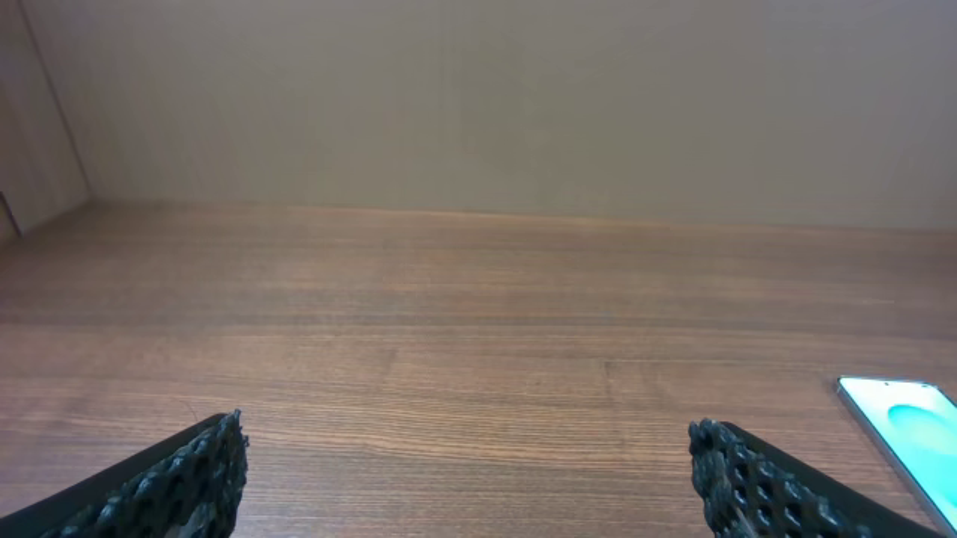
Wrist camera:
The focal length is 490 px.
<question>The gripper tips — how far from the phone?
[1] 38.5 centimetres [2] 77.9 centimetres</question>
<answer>[1]</answer>
